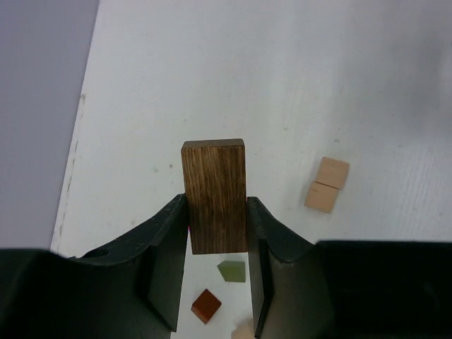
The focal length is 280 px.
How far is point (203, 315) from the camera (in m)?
0.358
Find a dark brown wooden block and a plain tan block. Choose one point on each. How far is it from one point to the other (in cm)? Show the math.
Dark brown wooden block: pixel (206, 305), depth ≈ 36.3 cm
Plain tan block: pixel (333, 171), depth ≈ 30.9 cm
Gap across the image ≈ 23.1 cm
Depth gap = 36.3 - 30.9 = 5.4 cm
Straight-line distance = sqrt(gap across the image^2 + depth gap^2) = sqrt(23.1^2 + 5.4^2) = 23.7 cm
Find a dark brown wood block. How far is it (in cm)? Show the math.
Location: (212, 162)
Edge pixels: (187, 198), (245, 195)
Size in pixels = sqrt((245 - 187)^2 + (198 - 195)^2) = 58 px
True size ≈ 2.8 cm
Distance = focal length * true size / size in pixels = 280 * 2.8 / 58 = 13.5 cm
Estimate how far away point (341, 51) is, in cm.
34.3
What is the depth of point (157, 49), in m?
0.423
